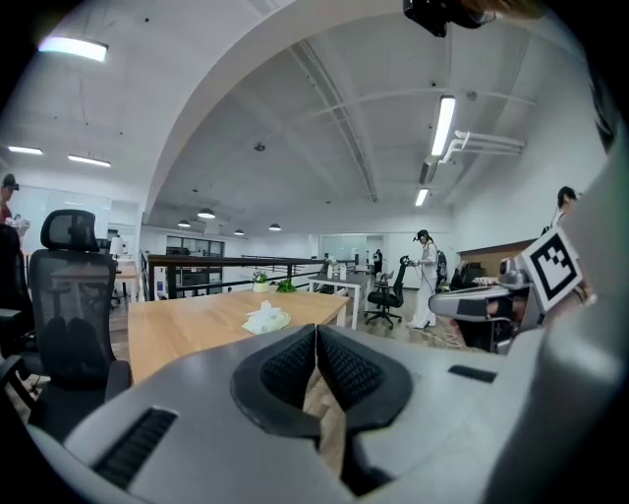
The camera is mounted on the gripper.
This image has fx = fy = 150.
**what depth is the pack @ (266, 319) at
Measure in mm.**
523 mm

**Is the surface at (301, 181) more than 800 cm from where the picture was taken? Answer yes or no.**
no

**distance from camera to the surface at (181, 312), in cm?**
55.7 cm

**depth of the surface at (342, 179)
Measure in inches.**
166.1 in

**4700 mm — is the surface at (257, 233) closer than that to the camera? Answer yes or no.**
no

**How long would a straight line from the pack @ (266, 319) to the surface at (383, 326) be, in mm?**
2392 mm

